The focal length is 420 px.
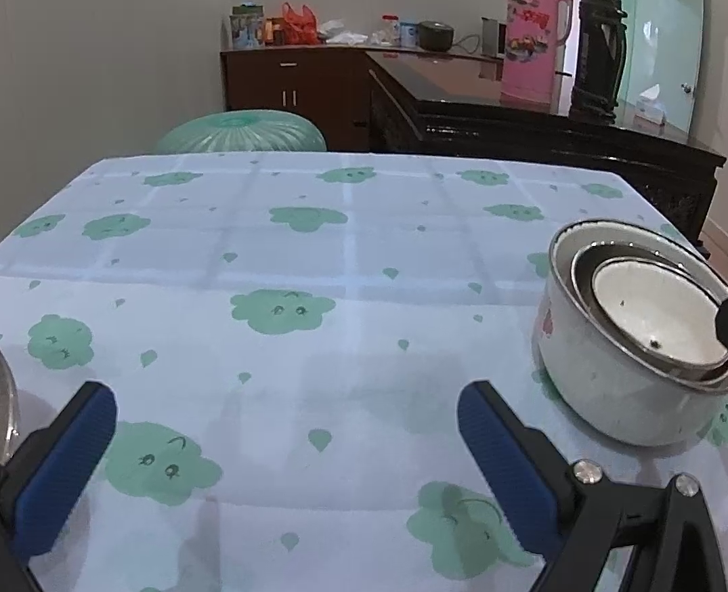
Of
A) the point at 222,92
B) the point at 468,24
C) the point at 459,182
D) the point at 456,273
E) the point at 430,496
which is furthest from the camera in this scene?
the point at 468,24

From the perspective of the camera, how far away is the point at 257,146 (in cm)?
101.0

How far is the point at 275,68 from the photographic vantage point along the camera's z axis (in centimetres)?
220.3

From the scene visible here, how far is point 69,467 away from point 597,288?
261 millimetres

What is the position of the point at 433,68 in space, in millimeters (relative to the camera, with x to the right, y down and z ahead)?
(234, -670, 1099)

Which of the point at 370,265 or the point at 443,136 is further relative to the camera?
the point at 443,136

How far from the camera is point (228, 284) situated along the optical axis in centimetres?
28.5

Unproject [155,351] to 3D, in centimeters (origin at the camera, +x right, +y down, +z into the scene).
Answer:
(-12.5, 3.6, 22.8)

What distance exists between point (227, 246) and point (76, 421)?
25.8cm

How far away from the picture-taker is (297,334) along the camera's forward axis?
25.3cm

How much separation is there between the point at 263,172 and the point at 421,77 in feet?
2.231

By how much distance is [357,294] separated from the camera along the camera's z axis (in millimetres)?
286

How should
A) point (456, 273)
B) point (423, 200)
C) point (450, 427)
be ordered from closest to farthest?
point (450, 427) → point (456, 273) → point (423, 200)

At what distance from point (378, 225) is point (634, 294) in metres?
0.224

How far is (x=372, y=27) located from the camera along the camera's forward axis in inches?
93.74

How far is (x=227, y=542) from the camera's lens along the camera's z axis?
0.149 meters

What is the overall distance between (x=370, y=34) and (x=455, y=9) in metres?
0.655

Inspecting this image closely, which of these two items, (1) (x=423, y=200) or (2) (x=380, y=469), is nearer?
(2) (x=380, y=469)

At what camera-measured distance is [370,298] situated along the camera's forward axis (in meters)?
0.284

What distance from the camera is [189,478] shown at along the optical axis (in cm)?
16.9

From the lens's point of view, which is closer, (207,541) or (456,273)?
(207,541)

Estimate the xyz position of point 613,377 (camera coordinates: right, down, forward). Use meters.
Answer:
(0.123, 0.041, 0.173)

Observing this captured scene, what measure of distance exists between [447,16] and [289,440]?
3.018m
